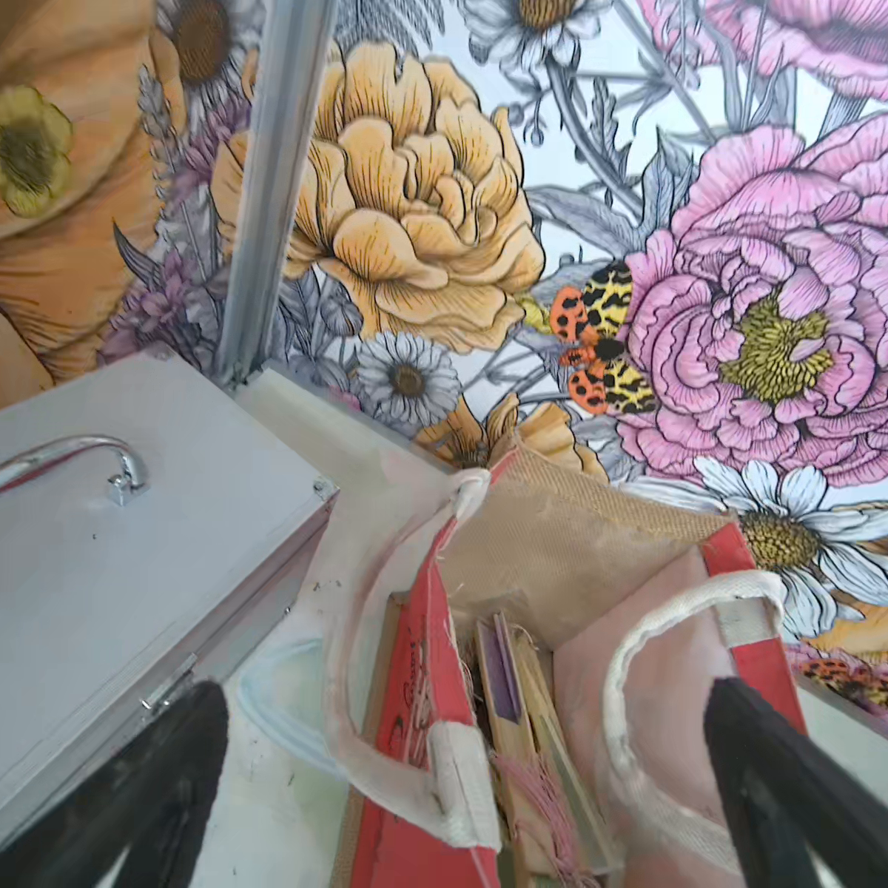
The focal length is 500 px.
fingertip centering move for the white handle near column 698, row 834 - right: 11.5 centimetres, down: 20.0 centimetres
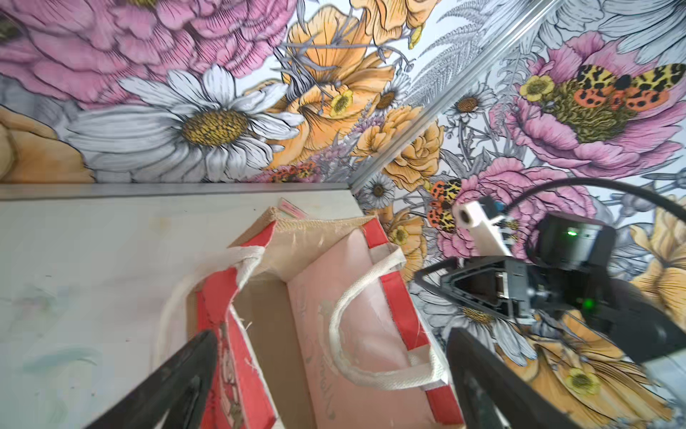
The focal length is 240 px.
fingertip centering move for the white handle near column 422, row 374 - right: 9.1 centimetres, down: 17.0 centimetres
